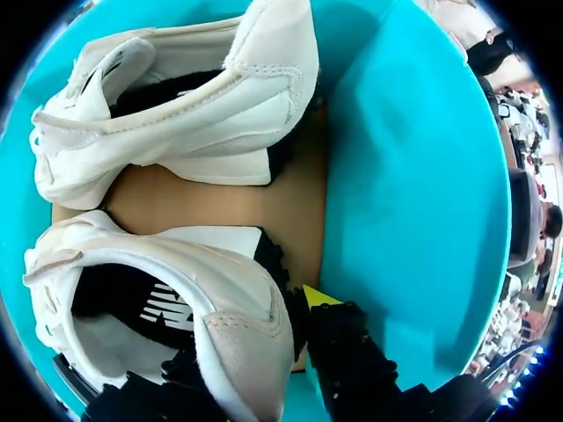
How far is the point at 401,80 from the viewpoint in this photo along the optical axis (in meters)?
0.056

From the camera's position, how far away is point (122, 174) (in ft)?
0.406

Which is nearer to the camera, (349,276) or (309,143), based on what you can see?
(349,276)

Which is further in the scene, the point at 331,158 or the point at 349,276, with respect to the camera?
the point at 331,158

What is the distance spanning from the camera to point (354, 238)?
10.6 centimetres

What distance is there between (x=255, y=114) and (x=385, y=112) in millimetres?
66

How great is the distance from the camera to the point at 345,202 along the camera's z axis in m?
0.121

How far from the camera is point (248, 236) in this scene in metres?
0.114

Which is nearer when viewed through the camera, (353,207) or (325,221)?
(353,207)

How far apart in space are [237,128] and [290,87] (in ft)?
0.099

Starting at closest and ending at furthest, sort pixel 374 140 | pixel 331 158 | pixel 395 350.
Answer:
pixel 395 350
pixel 374 140
pixel 331 158

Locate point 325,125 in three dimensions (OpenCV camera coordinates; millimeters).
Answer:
(42, -83, 154)

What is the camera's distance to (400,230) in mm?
68

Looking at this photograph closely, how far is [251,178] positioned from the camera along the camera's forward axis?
0.421 feet

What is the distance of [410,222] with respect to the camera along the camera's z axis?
0.206ft

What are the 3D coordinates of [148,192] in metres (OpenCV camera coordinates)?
(-0.112, -0.019, 0.129)

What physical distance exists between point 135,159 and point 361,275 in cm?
14.0

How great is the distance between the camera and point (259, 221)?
5.65 inches

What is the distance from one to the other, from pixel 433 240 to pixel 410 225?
1.4 centimetres

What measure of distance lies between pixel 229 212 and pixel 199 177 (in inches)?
1.40

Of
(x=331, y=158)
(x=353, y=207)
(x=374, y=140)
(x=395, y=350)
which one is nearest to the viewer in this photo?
(x=395, y=350)

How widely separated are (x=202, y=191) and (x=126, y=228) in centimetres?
8.4

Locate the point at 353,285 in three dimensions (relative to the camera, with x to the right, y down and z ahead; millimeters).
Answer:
(44, 42, 101)
